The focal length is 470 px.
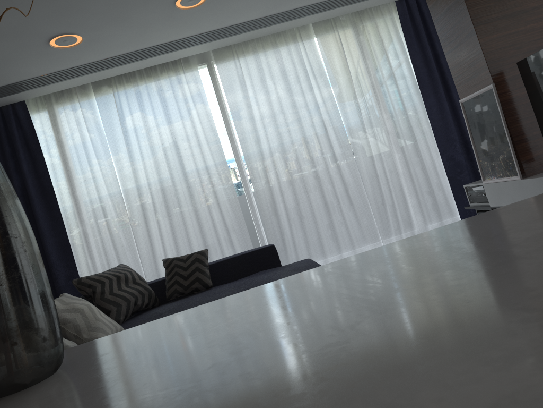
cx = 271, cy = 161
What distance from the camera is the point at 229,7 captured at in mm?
4008

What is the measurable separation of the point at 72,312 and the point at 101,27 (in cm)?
214

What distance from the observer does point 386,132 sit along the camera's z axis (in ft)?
16.2

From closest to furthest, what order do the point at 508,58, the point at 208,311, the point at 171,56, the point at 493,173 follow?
the point at 208,311 → the point at 508,58 → the point at 493,173 → the point at 171,56

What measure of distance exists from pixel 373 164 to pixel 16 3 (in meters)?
3.46

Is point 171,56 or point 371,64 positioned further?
point 371,64

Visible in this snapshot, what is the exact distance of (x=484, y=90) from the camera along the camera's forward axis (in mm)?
3443

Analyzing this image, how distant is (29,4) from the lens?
10.0 feet

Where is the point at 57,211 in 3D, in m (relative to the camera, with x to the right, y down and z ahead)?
(-2.12, 0.48, 4.63)

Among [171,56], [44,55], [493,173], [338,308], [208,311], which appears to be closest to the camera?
[338,308]

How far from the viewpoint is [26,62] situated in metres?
3.86

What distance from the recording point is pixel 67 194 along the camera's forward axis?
475cm

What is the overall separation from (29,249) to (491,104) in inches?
211

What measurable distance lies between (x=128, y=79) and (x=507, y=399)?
16.6 ft

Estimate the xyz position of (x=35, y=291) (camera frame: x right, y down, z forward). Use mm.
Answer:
(-3146, 1718, 6238)

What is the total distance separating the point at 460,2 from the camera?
3.45 m

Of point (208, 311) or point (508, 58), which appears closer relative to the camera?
point (208, 311)

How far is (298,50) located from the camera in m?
4.97

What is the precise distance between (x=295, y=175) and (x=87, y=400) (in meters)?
4.53

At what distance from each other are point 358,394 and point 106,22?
3796mm

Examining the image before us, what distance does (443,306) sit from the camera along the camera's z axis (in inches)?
13.3

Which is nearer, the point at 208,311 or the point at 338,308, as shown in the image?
the point at 338,308

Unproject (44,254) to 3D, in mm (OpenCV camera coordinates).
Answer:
(-2234, 906, 4615)
